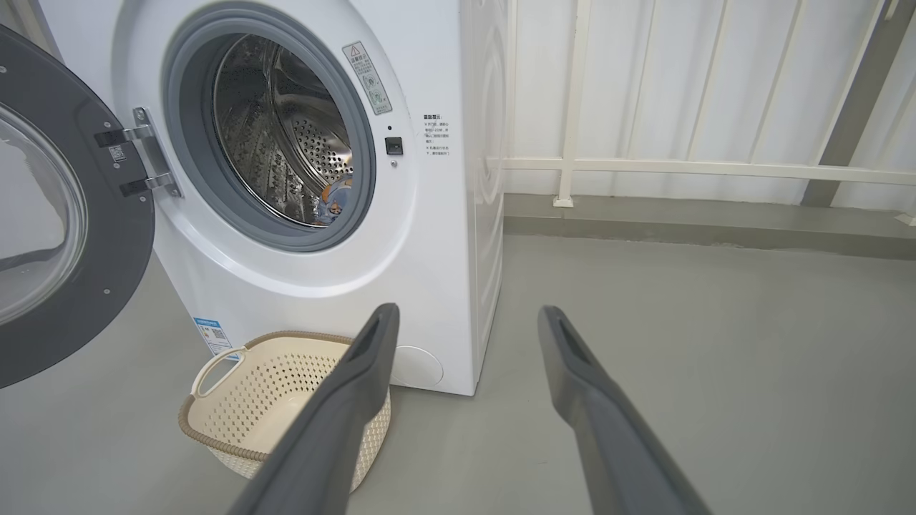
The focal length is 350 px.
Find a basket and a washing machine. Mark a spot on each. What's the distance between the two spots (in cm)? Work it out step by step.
Basket: at (237, 417), depth ≈ 56.9 cm
Washing machine: at (259, 138), depth ≈ 72.0 cm
Difference across the image ≈ 51.7 cm
Depth difference = 72.0 - 56.9 = 15.1 cm
Total distance = √(difference across the image² + depth difference²) = √(51.7² + 15.1²) = 53.9 cm
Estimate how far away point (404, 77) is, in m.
0.380
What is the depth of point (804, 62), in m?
0.949
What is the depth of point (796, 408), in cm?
56.3
